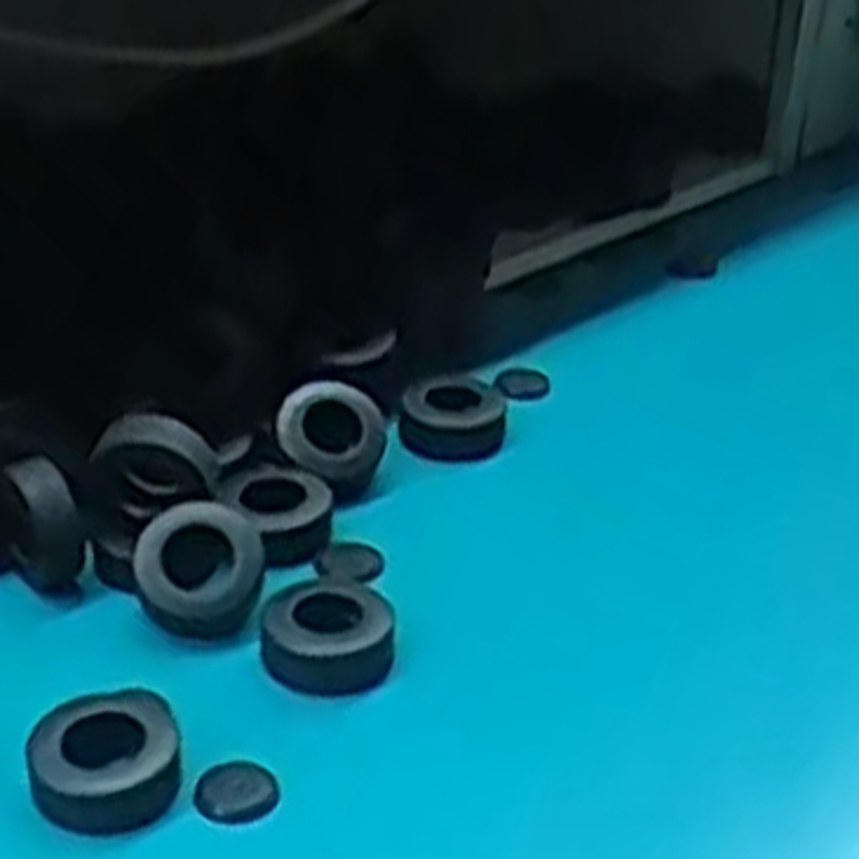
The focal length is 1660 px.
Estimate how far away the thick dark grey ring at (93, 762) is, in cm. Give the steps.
Edge pixels: (25, 762), (180, 762)
Actual size ~ 3.9 cm
Size in the image = 180 - 25 = 155 px
Depth = focal length * actual size / size in the image = 1660 * 3.9 / 155 = 41.8 cm
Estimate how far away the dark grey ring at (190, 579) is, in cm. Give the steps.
Edge pixels: (200, 500), (200, 640)
Actual size ~ 4.1 cm
Size in the image = 640 - 500 = 140 px
Depth = focal length * actual size / size in the image = 1660 * 4.1 / 140 = 48.6 cm
